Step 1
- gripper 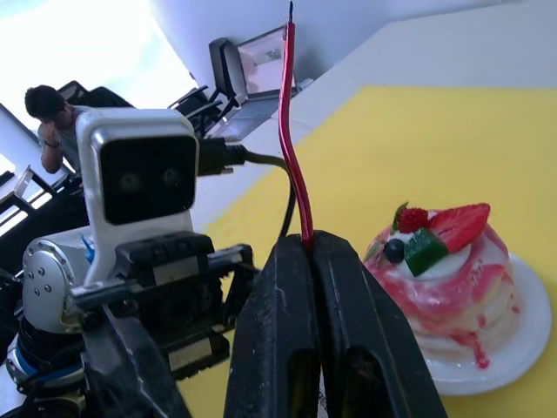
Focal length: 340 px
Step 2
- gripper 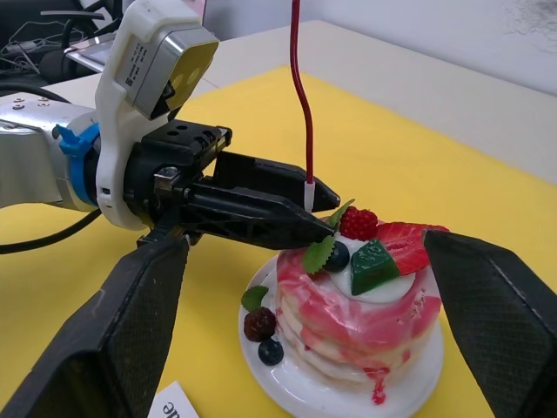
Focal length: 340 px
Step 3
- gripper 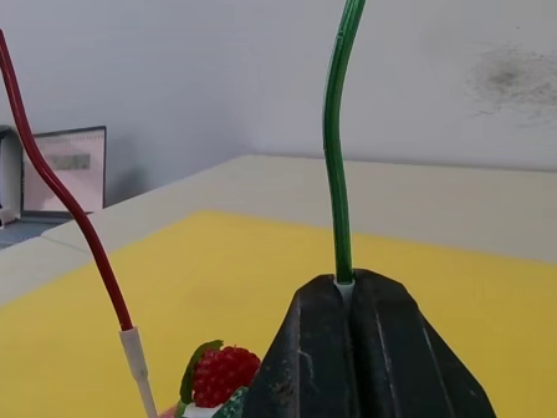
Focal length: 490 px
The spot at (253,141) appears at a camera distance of 884 mm.
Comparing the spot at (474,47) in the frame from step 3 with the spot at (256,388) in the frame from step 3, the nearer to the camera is the spot at (256,388) in the frame from step 3.
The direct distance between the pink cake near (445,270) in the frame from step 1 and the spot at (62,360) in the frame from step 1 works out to 272 mm.
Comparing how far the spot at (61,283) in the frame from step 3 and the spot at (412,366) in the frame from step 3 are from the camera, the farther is the spot at (61,283) in the frame from step 3.
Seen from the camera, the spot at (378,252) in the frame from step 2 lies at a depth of 158 mm.
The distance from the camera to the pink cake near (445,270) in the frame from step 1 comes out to 192 mm.
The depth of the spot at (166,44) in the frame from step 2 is 133 mm.
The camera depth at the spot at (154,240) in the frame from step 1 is 150 mm.
